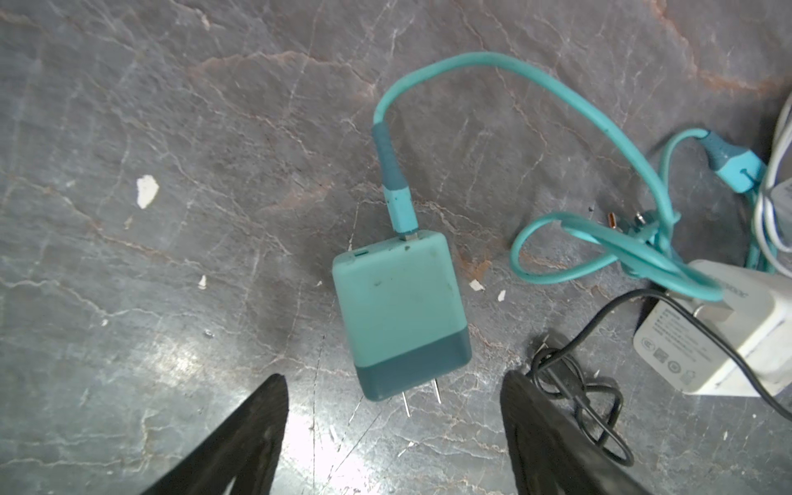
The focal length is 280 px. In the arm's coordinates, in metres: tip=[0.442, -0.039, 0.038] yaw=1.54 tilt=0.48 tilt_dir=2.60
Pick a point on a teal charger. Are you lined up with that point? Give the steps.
Teal charger: pixel (400, 317)
Going straight down, the gripper lands at: (393, 394)
Gap right in the image ≈ 0.002 m
Gap up in the image ≈ 0.025 m
Image right, in the arm's axes = (cos(yaw), sin(yaw)) = (cos(1.54), sin(1.54)) = (0.031, 1.000)
Image up, in the arm's axes = (-sin(yaw), cos(yaw)) = (-1.000, 0.031)
Move = gap right * image right + gap up * image up = 0.002 * (0.031, 1.000) + 0.025 * (-1.000, 0.031) = (-0.025, 0.003) m
Goal = tip + move = (0.442, -0.039) + (-0.025, 0.003) = (0.417, -0.036) m
Length of the move = sqrt((-0.025)^2 + 0.003^2) = 0.025 m
Lined up (within 0.02 m)? 0.025 >= 0.02, so no
